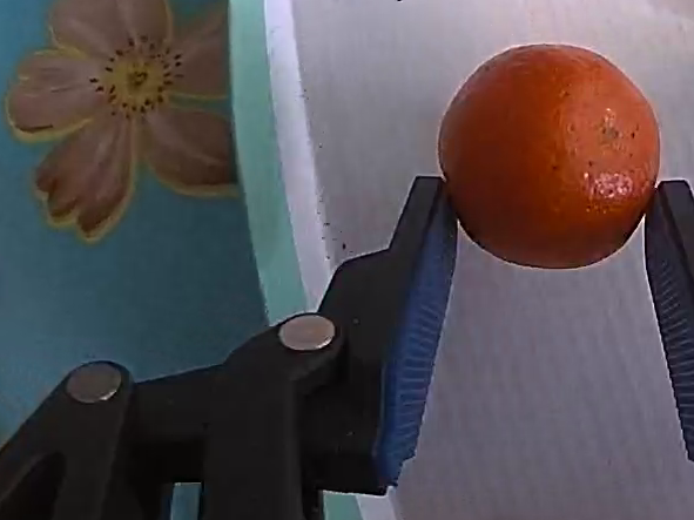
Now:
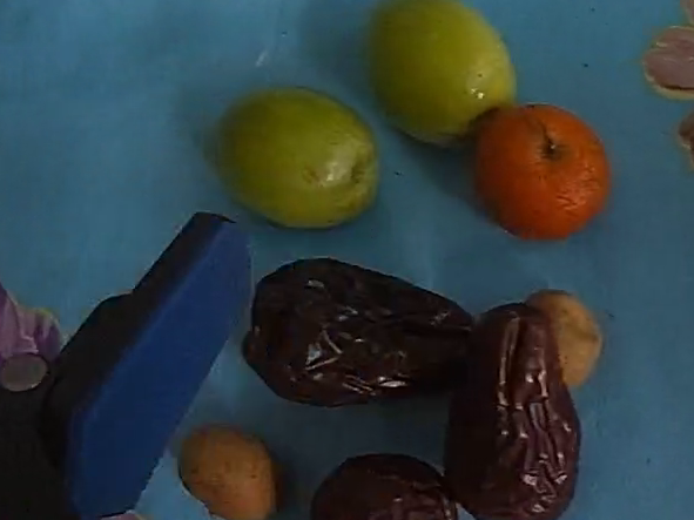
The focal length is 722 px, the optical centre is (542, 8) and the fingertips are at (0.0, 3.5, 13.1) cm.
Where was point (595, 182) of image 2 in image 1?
out of view
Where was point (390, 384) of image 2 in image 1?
out of view
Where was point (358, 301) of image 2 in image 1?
out of view
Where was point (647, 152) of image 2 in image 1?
[9, 212]
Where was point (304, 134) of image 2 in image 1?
out of view
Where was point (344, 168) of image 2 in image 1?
out of view
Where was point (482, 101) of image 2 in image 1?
out of view
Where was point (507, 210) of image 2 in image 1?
out of view
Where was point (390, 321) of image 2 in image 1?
out of view
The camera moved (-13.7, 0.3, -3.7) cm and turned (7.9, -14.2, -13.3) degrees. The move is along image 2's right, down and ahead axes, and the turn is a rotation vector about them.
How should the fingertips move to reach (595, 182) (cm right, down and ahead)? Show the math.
In image 1: out of view, so can't triangulate
Estimated depth ≈ 17.8 cm
Right of the camera = (x − centre x) × depth ÷ focal length = (595 − 542) × 17.8 ÷ 722 = 1.3 cm
Down from the camera = (y − centre y) × depth ÷ focal length = (182 − 8) × 17.8 ÷ 722 = 4.3 cm
From the fingertips = (right, down, depth) − fingertips = (1.3, 4.3, 17.8) − (0.0, 3.5, 13.1) = (1.3, 0.8, 4.7) cm
Is that point where the fingertips would close? no
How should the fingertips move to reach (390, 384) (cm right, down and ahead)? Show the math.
In image 1: out of view, so can't triangulate
Estimated depth ≈ 14.6 cm
Right of the camera ≈ -3.5 cm
Down from the camera ≈ 8.5 cm
From the fingertips = (right, down, depth) − fingertips = (-3.5, 8.5, 14.6) − (0.0, 3.5, 13.1) = (-3.5, 5.0, 1.5) cm
Is that point where the fingertips would close? no
